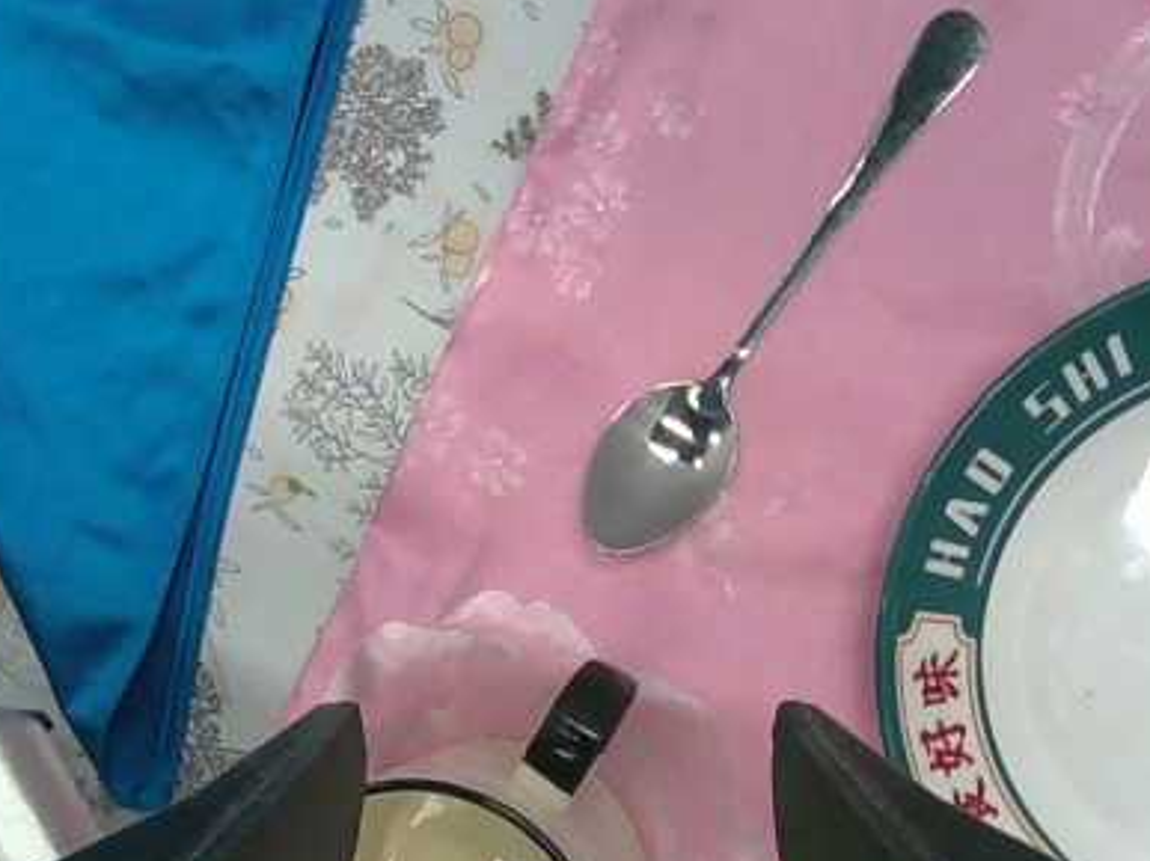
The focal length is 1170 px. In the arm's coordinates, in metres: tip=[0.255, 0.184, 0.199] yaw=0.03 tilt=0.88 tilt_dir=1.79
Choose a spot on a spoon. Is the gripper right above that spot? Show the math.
Spoon: at (670, 446)
Where the gripper would land: (719, 638)
Error right in the picture ~ -0.012 m
Error up in the picture ~ 0.052 m
Picture right, in the arm's axes = (cos(yaw), sin(yaw)) = (cos(0.03), sin(0.03)) = (1.000, 0.030)
Picture up, in the arm's axes = (-sin(yaw), cos(yaw)) = (-0.030, 1.000)
Move = error right * picture right + error up * picture up = -0.012 * (1.000, 0.030) + 0.052 * (-0.030, 1.000) = (-0.014, 0.052) m
Goal = tip + move = (0.255, 0.184) + (-0.014, 0.052) = (0.241, 0.236) m
Length of the move = sqrt((-0.014)**2 + 0.052**2) = 0.054 m
Lined up (within 0.02 m)? 0.054 >= 0.02, so no
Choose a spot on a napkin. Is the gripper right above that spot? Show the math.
Napkin: at (69, 224)
Where the gripper would land: (719, 638)
Error right in the picture ~ -0.205 m
Error up in the picture ~ 0.129 m
Picture right, in the arm's axes = (cos(yaw), sin(yaw)) = (cos(0.03), sin(0.03)) = (1.000, 0.030)
Picture up, in the arm's axes = (-sin(yaw), cos(yaw)) = (-0.030, 1.000)
Move = error right * picture right + error up * picture up = -0.205 * (1.000, 0.030) + 0.129 * (-0.030, 1.000) = (-0.209, 0.123) m
Goal = tip + move = (0.255, 0.184) + (-0.209, 0.123) = (0.046, 0.307) m
Length of the move = sqrt((-0.209)**2 + 0.123**2) = 0.243 m
Lined up (within 0.02 m)? 0.243 >= 0.02, so no
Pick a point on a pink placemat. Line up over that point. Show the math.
Pink placemat: at (1145, 129)
Where the gripper would land: (719, 638)
Error right in the picture ~ 0.109 m
Error up in the picture ~ 0.132 m
Picture right, in the arm's axes = (cos(yaw), sin(yaw)) = (cos(0.03), sin(0.03)) = (1.000, 0.030)
Picture up, in the arm's axes = (-sin(yaw), cos(yaw)) = (-0.030, 1.000)
Move = error right * picture right + error up * picture up = 0.109 * (1.000, 0.030) + 0.132 * (-0.030, 1.000) = (0.105, 0.135) m
Goal = tip + move = (0.255, 0.184) + (0.105, 0.135) = (0.360, 0.319) m
Length of the move = sqrt(0.105**2 + 0.135**2) = 0.171 m
Lined up to begin with (within 0.02 m)? 0.171 >= 0.02, so no
